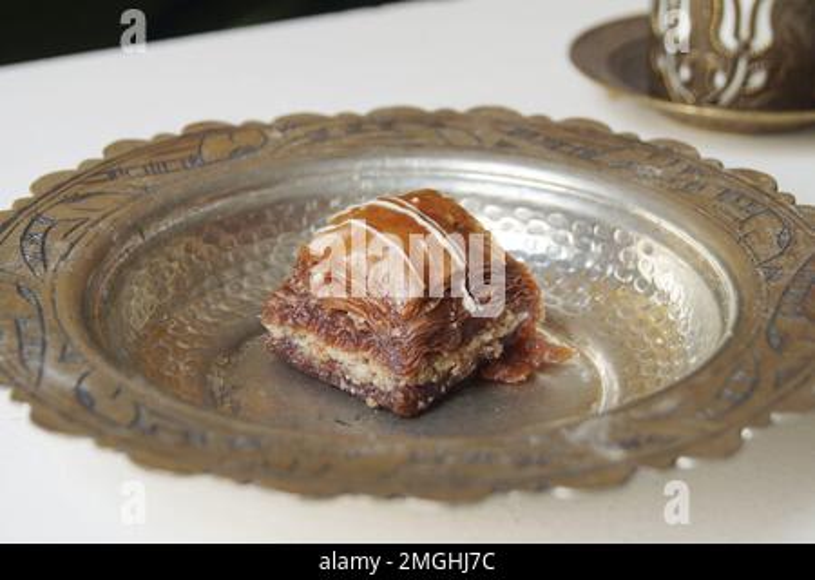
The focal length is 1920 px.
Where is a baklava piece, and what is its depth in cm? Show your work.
Location: (406, 303)
Edges: (268, 299), (540, 307)
Size in pixels = √((540 − 268)² + (307 − 299)²) = 272 px
Real size ≈ 5.3 cm
Depth = focal length × real size / size in pixels = 1920 × 5.3 / 272 = 37.4 cm
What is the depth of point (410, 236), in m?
0.370
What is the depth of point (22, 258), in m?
0.369
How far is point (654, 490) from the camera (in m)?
0.343
